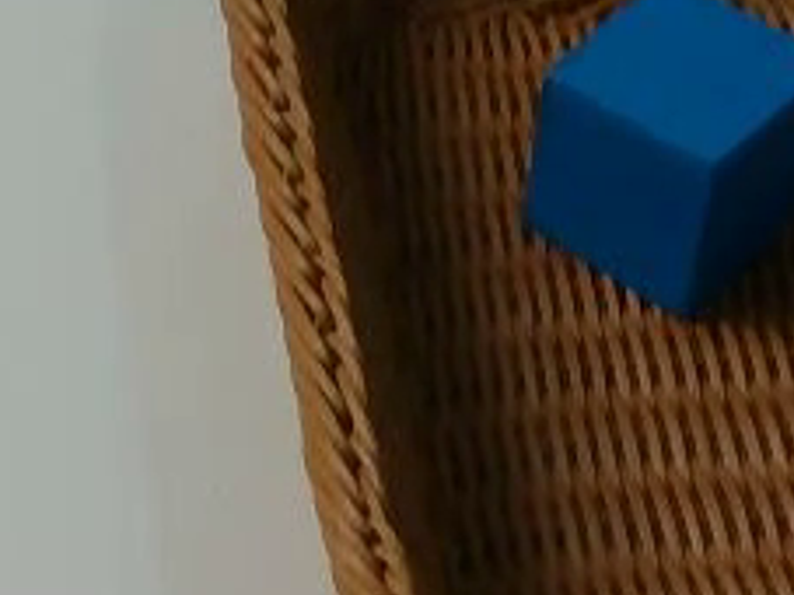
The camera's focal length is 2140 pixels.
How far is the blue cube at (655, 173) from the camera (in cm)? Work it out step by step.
True span ≈ 7.1 cm
Opposite edges: (605, 272), (739, 11)
Span in the image = √((739 - 605)² + (272 - 11)²) = 293 px
Depth = focal length · true span / span in the image = 2140 · 7.1 / 293 = 51.9 cm
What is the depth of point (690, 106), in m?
0.503
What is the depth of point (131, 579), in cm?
49.5
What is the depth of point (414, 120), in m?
0.584
